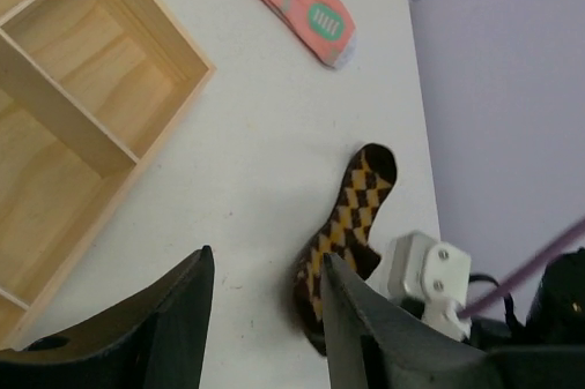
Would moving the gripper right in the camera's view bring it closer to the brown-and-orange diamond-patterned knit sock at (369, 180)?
Yes
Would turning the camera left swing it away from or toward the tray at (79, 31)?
Toward
